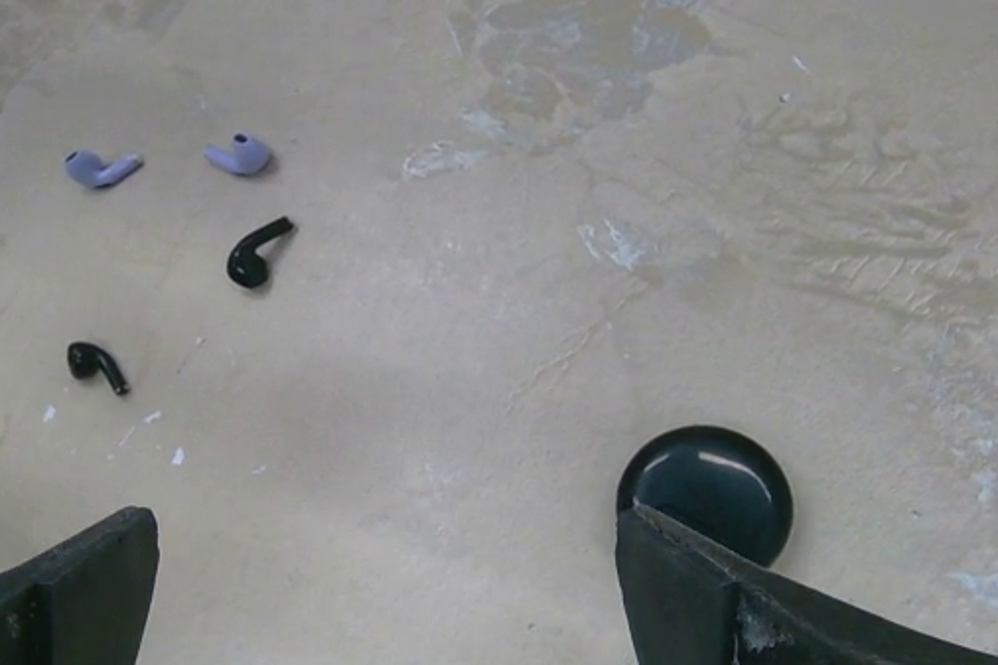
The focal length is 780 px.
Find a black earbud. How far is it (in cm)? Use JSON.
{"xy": [87, 358], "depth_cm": 32.4}
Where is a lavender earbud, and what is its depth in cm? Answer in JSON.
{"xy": [249, 154], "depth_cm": 31.0}
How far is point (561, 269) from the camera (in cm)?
27.0
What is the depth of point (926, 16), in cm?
24.3
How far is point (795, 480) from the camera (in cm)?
23.4
